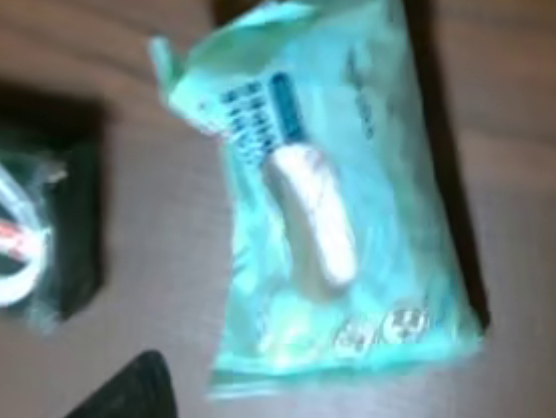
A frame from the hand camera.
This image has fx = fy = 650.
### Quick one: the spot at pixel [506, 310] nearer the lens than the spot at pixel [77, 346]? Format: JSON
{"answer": true}

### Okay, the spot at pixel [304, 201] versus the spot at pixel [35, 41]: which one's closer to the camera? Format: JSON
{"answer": "spot at pixel [304, 201]"}

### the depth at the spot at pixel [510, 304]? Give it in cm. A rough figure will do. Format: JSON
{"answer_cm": 20}

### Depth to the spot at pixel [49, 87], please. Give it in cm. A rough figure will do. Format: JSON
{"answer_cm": 22}

